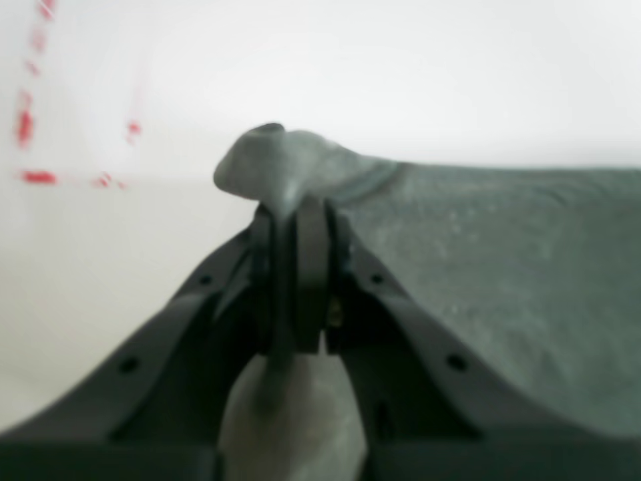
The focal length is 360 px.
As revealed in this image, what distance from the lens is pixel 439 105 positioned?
0.23 m

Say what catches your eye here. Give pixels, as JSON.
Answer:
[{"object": "T-shirt", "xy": [531, 268]}]

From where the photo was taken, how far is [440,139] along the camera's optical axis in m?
0.22

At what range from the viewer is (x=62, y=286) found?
0.21m

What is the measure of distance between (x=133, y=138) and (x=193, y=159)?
0.154ft

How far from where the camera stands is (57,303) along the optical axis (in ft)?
0.69

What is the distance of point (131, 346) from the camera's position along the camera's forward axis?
63 mm

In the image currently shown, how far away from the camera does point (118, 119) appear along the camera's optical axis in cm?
23.9

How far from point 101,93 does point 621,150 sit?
0.33 meters

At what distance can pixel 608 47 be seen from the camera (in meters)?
0.23

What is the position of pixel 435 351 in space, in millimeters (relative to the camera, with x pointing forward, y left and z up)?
(65, -20, -19)

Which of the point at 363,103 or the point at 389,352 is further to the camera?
the point at 363,103

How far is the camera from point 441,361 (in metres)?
0.06

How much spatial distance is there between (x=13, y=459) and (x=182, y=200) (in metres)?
0.20

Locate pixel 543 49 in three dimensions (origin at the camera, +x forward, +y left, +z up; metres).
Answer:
(0.235, -0.138, 0.119)

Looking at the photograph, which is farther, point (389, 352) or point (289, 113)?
point (289, 113)

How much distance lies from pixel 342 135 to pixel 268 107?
0.172 feet
